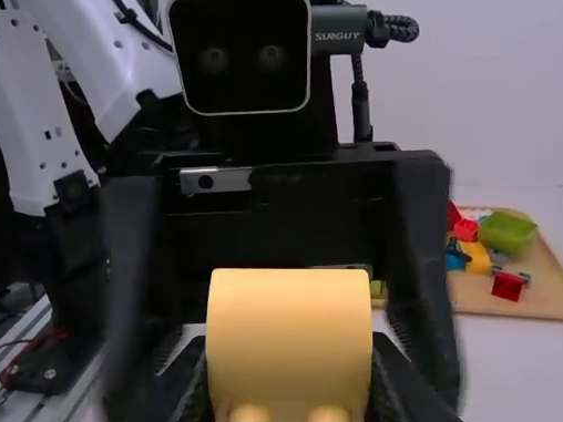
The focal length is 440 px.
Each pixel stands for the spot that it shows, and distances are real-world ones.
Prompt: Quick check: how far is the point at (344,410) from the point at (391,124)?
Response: 79.9cm

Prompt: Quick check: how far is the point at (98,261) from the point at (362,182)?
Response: 36.2cm

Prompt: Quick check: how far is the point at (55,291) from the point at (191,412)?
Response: 42.8cm

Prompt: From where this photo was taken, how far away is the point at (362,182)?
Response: 16.0cm

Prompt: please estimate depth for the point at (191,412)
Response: 7.2cm

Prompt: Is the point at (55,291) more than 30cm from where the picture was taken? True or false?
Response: True

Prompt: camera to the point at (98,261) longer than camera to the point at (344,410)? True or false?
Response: True

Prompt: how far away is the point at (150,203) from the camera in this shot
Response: 14.2cm

